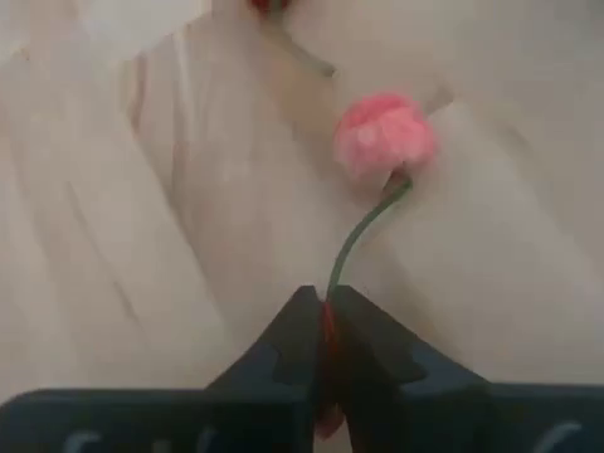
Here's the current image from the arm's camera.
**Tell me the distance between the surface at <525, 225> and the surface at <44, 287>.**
about 148 mm

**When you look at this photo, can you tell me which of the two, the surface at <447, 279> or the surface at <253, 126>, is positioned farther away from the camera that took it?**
the surface at <253, 126>

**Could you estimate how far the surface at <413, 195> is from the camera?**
about 117 mm

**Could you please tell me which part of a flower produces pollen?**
The anther, on the stamen

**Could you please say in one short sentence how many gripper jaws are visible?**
There are two gripper jaws visible.

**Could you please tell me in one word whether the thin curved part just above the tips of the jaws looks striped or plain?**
Plain

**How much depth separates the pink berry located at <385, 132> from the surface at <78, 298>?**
about 24 mm

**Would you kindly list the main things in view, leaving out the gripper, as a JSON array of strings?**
["pink rounded object with a green stem", "red object with a green stem, partly in view", "pale surface"]

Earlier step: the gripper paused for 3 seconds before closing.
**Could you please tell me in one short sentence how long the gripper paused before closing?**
The gripper paused for 3 seconds.

